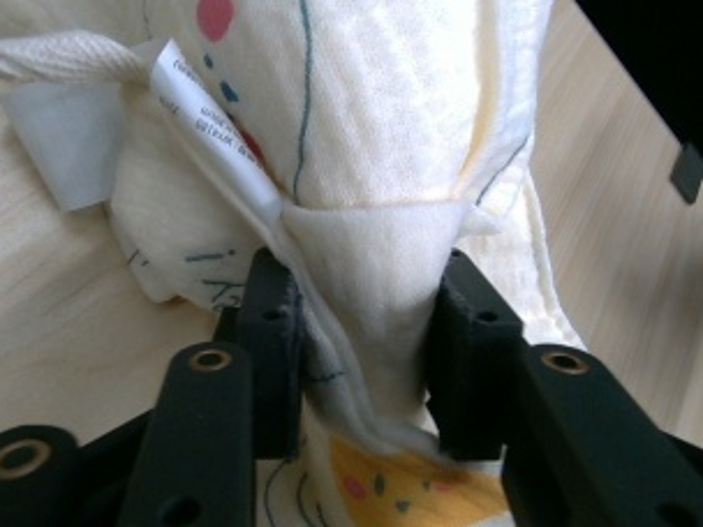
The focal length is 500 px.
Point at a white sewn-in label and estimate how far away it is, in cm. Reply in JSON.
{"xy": [209, 130], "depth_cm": 8.3}
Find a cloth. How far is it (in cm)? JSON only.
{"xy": [327, 137], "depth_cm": 7.8}
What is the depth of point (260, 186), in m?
0.085
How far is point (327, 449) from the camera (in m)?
0.095
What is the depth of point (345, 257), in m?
0.081
